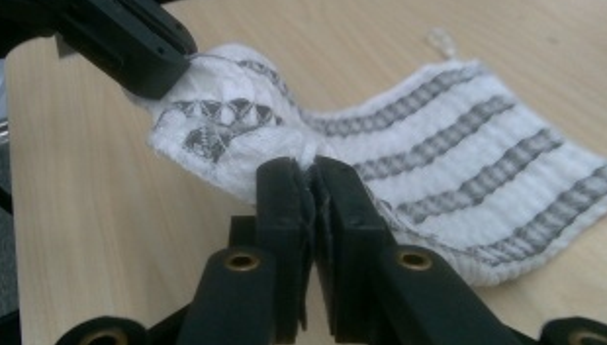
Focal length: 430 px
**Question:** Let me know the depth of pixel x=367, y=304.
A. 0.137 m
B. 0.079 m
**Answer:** B

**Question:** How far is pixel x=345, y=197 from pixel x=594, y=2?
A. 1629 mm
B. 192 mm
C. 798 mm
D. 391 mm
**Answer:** D

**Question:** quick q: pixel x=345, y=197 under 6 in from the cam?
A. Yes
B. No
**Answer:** A

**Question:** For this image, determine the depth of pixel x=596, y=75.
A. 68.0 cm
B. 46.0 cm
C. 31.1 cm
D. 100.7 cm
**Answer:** C

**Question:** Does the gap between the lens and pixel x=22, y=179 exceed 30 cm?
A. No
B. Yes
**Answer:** A

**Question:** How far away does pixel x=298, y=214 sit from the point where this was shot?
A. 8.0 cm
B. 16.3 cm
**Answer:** A

